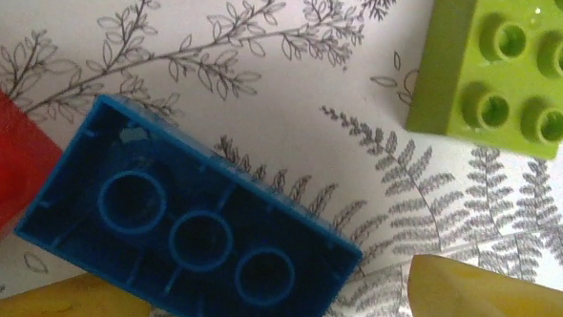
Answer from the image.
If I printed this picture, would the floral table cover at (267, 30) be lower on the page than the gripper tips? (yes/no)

no

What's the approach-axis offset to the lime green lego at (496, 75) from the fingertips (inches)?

0.6 in

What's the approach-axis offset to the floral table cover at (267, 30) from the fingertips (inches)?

1.2 in

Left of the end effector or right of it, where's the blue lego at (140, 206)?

left

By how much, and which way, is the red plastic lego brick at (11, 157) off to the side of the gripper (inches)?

left 2.1 in

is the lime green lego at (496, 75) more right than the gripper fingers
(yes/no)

yes

